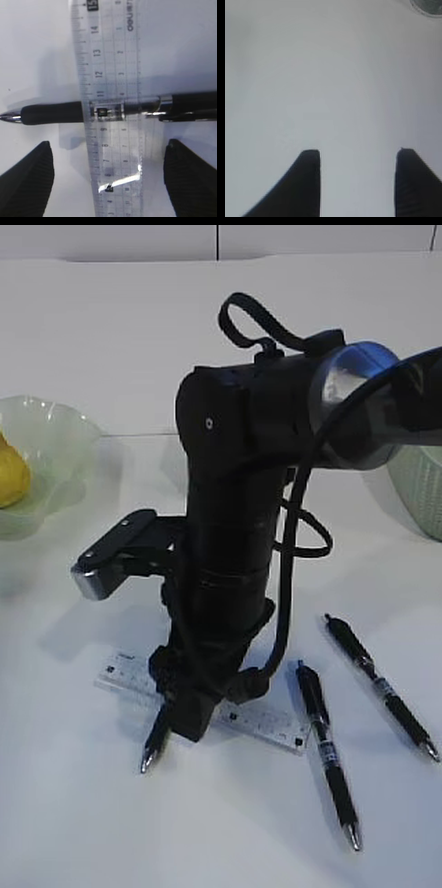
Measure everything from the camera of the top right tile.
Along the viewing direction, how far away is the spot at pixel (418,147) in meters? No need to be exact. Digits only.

0.38

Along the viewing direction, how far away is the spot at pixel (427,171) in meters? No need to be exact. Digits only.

0.10

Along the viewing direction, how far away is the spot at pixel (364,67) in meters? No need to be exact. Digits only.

0.39

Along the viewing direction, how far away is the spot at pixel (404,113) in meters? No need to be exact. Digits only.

0.38

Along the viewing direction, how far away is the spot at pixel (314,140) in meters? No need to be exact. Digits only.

0.40

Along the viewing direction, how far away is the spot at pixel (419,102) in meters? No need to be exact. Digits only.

0.38

